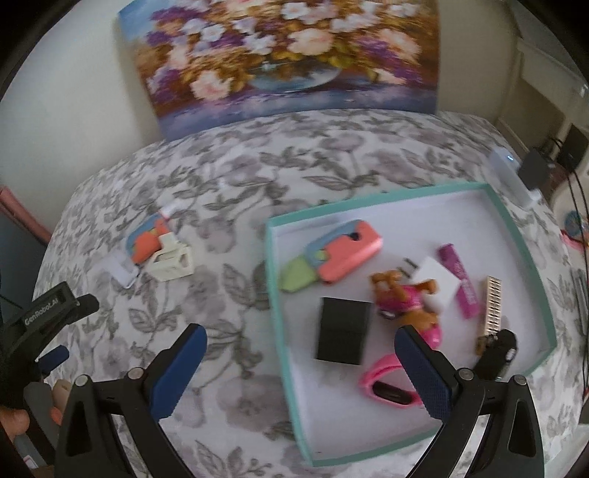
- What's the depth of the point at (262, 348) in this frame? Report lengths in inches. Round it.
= 8
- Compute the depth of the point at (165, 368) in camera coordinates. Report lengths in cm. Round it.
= 7
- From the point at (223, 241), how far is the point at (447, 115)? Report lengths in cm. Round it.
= 50
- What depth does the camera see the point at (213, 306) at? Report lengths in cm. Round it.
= 22
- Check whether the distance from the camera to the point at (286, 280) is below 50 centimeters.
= Yes
